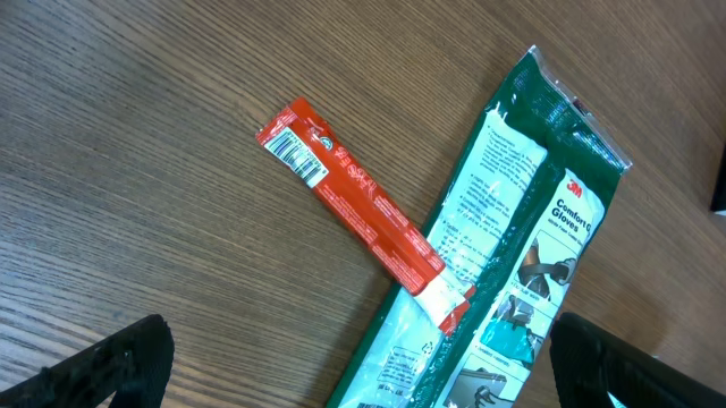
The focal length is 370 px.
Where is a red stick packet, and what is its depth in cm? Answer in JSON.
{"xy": [296, 136], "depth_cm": 19.3}
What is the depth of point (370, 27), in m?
0.20
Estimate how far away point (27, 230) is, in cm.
15.9
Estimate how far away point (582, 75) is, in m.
0.27
